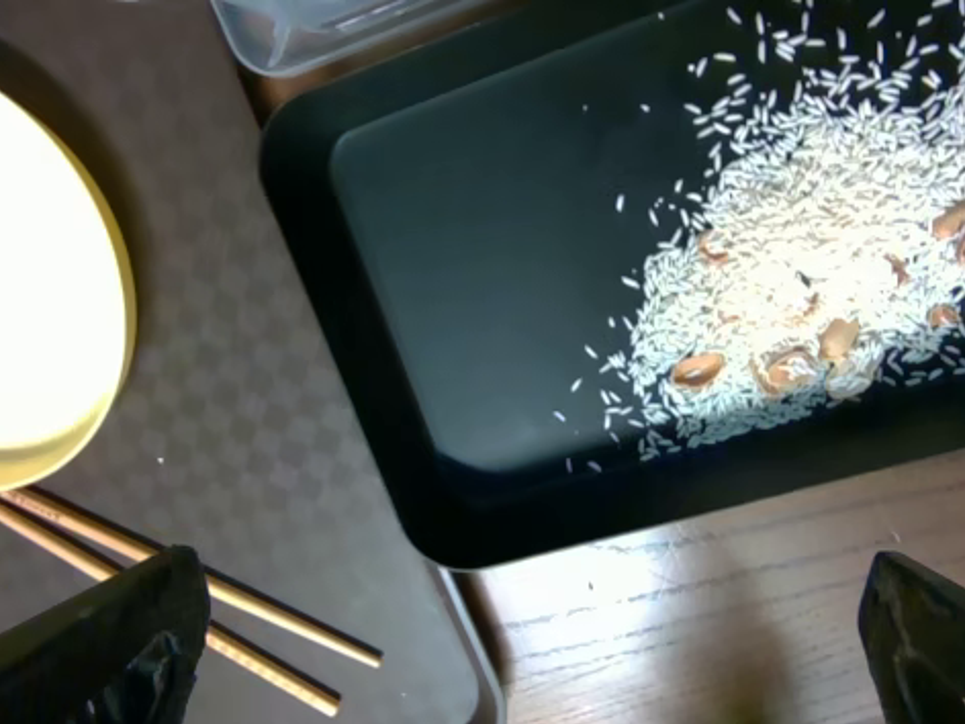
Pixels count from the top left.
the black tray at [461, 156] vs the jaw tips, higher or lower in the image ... higher
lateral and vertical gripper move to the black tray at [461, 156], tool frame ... left by 0.03 meters, then up by 0.04 meters
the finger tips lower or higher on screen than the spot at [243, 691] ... higher
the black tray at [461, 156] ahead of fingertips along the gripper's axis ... 0.20 meters
